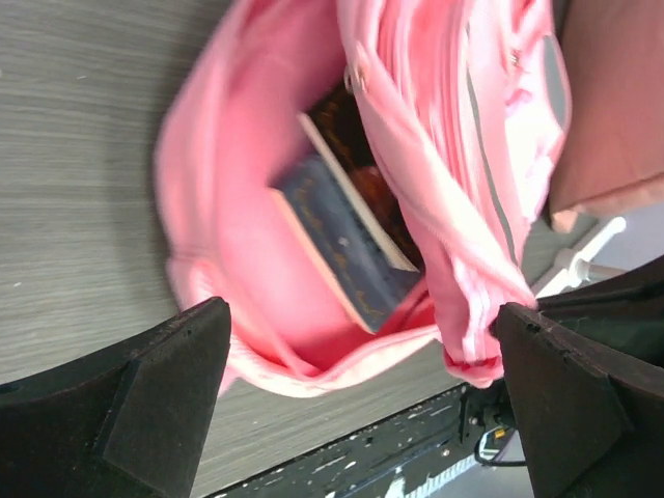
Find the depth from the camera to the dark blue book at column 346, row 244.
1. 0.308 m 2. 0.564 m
1. 0.308 m

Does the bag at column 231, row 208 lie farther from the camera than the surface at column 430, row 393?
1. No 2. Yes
1. No

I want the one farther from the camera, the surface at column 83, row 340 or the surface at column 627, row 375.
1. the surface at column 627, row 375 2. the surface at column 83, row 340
2. the surface at column 83, row 340

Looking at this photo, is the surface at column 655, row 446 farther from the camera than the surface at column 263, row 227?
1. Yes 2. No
2. No

